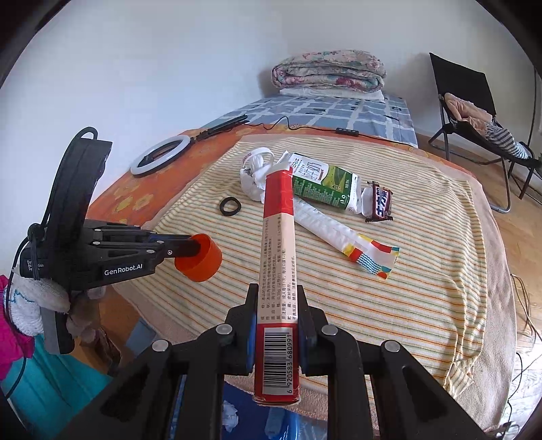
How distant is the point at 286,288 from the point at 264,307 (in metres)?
0.014

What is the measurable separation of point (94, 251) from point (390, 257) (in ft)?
0.946

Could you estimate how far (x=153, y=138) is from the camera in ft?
2.431

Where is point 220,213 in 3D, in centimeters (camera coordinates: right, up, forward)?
(-8.8, 3.6, 33.9)

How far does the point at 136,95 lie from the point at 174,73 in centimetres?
22.9

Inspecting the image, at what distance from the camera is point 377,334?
0.180 metres

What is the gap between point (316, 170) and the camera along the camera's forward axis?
1.042ft

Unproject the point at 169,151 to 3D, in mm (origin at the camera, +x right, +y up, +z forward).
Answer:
(-384, 313, 661)

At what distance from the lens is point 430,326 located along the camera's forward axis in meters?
0.166

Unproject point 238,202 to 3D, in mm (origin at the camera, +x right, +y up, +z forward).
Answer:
(-57, 55, 342)

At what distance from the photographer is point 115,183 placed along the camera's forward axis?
2.063 feet

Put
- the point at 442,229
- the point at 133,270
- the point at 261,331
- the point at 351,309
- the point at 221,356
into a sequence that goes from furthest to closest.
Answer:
the point at 442,229 > the point at 351,309 > the point at 133,270 > the point at 261,331 > the point at 221,356

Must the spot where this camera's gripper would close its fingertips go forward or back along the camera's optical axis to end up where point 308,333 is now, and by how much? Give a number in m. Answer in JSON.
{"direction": "back", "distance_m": 0.053}

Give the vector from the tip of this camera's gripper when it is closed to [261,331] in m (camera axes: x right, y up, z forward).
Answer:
(-0.006, -0.007, -0.041)

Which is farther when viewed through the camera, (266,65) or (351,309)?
(266,65)

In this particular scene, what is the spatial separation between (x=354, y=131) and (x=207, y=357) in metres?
0.631

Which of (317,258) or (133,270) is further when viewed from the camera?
(317,258)

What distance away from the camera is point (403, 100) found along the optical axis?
1043 mm

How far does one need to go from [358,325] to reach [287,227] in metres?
0.145

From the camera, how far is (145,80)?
565 mm

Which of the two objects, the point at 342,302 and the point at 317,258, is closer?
the point at 342,302

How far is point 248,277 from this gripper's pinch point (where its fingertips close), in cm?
12.8

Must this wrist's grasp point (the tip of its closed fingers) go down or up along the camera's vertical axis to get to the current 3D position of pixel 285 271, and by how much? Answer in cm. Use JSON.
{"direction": "up", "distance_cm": 1.8}

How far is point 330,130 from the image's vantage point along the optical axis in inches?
22.11

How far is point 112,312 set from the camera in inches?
23.01

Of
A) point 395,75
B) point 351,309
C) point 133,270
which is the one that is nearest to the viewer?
point 133,270

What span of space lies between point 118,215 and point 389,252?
23.63 inches
